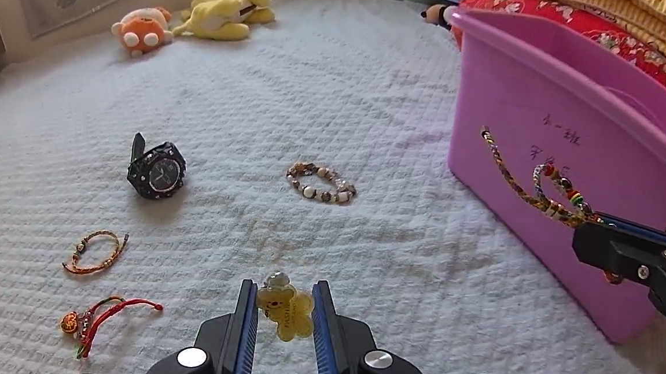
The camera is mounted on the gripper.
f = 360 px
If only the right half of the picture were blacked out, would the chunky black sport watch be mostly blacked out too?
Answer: no
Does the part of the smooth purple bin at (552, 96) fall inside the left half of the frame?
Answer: no
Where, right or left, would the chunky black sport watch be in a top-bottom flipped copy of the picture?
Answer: left
